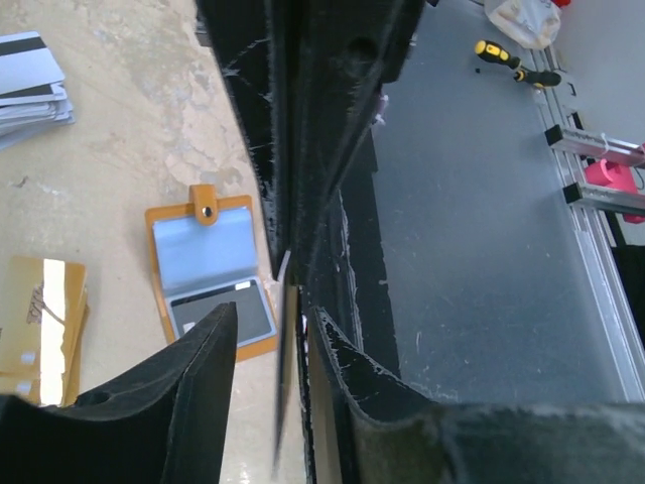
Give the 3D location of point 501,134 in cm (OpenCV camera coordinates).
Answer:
(29.0, -17.4, 72.3)

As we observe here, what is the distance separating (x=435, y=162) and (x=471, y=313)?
21.2 cm

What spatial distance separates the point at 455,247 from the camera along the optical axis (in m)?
0.58

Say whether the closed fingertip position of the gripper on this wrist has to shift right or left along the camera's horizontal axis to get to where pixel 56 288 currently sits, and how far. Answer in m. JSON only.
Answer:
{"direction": "left", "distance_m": 0.186}

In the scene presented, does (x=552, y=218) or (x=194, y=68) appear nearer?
(x=194, y=68)

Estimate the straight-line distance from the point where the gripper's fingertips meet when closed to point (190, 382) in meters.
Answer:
0.07

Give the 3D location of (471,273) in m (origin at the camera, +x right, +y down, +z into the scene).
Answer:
(0.193, 0.042, 0.578)

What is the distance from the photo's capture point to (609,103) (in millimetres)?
2122

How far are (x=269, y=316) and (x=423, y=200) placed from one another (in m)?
0.28

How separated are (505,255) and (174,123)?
470 millimetres

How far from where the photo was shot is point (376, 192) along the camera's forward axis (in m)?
0.55

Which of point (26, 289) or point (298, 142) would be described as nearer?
point (298, 142)

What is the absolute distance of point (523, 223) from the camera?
0.67 metres

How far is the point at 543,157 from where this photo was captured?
2.491ft

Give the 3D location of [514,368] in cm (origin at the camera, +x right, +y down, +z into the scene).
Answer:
(24.0, 15.9, 55.6)

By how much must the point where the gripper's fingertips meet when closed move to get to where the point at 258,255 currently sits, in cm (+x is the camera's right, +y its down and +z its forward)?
(-4.9, -1.1, 29.7)

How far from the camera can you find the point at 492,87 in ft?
2.49

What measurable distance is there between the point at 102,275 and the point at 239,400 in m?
0.17

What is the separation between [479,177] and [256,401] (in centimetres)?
46.0

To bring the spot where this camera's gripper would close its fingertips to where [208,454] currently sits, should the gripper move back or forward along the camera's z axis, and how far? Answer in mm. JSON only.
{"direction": "back", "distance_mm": 56}

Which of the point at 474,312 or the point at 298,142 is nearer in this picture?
the point at 298,142

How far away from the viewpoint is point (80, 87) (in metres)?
0.41

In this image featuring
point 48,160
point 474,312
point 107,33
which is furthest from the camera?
point 474,312

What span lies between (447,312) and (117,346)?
0.37 meters

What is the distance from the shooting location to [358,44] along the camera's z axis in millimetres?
103

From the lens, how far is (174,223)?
0.37 meters

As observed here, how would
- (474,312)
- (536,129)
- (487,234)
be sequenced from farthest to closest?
(536,129) → (487,234) → (474,312)
